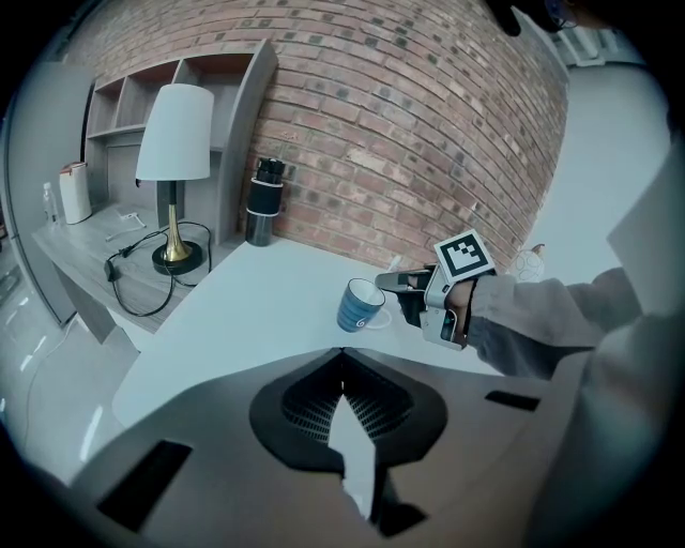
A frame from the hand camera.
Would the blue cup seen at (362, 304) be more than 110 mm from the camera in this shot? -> Yes.
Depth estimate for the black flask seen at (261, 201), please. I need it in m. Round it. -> About 0.38 m.
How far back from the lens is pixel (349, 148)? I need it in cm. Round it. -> About 42 cm.
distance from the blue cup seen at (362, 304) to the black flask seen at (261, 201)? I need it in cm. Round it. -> About 36 cm.
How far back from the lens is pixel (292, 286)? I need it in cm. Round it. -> About 38 cm.
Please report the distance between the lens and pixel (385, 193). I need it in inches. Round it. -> About 20 in.
